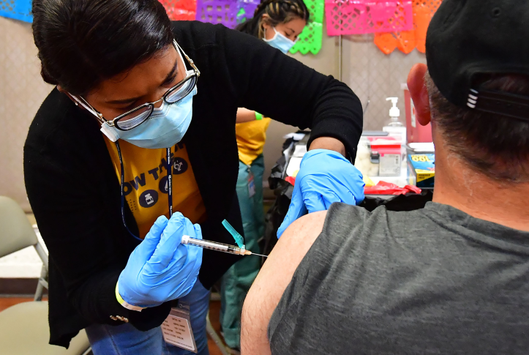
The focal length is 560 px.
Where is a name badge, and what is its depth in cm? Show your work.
Position in the image: (179, 328)
Opposite edges: (178, 302), (183, 348)
Span in the image = √((183 - 178)² + (348 - 302)²) = 46 px
Real span ≈ 7.5 cm
Distance = focal length · real span / span in the image = 560 · 7.5 / 46 = 91.3 cm
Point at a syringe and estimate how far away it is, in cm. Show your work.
Position in the image: (218, 247)
Opposite edges: (182, 238), (267, 257)
Span in the image = √((267 - 182)² + (257 - 238)²) = 87 px
Real span ≈ 11.9 cm
Distance = focal length · real span / span in the image = 560 · 11.9 / 87 = 76.6 cm
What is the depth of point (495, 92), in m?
0.462
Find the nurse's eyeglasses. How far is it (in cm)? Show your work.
Position in the image: (149, 107)
Opposite edges: (101, 121), (199, 75)
Span in the image = √((199 - 101)² + (121 - 75)²) = 108 px
Real span ≈ 13.8 cm
Distance = focal length · real span / span in the image = 560 · 13.8 / 108 = 71.6 cm
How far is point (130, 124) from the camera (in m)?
0.708
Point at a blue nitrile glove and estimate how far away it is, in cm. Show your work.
Position in the image: (161, 265)
Opposite edges: (129, 308), (192, 223)
Span in the image = √((192 - 129)² + (308 - 223)²) = 106 px
Real span ≈ 13.9 cm
Distance = focal length · real span / span in the image = 560 · 13.9 / 106 = 73.4 cm
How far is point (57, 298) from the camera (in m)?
0.809
